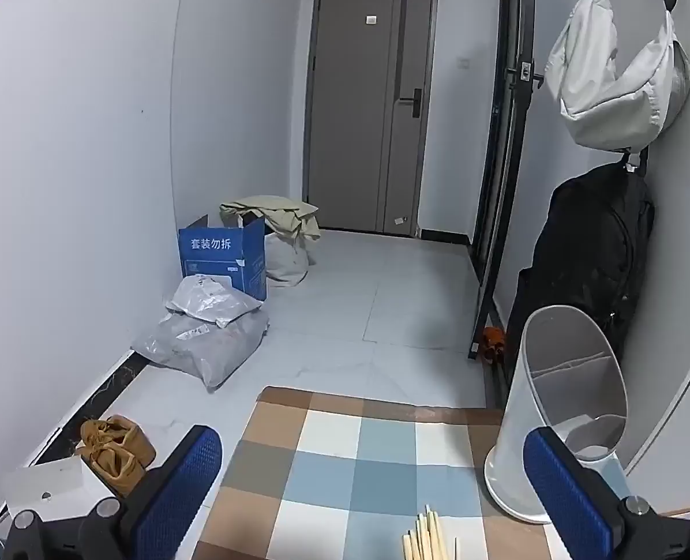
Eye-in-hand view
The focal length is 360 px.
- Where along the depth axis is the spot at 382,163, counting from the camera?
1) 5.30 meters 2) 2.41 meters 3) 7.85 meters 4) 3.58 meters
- 2) 2.41 meters
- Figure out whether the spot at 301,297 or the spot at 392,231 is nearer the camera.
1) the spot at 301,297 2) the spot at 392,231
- 1) the spot at 301,297
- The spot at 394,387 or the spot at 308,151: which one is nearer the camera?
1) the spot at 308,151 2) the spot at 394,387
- 2) the spot at 394,387
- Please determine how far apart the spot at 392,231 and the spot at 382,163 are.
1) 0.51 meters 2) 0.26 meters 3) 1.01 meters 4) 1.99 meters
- 1) 0.51 meters
